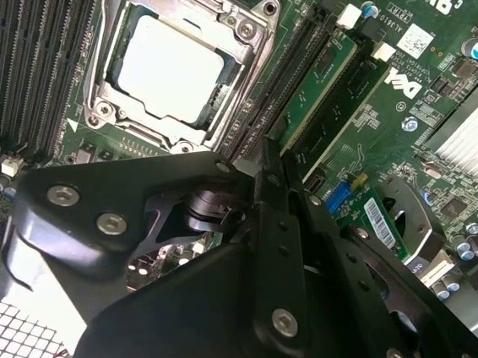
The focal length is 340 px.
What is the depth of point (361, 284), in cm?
8.7
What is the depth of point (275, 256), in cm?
8.2
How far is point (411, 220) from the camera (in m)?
0.140
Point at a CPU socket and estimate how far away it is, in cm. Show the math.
Pixel: (177, 65)
Edges: (95, 44), (254, 82)
Size in pixels = √((254 - 95)² + (82 - 44)²) = 163 px
True size ≈ 7.8 cm
Distance = focal length · true size / size in pixels = 340 · 7.8 / 163 = 16.3 cm
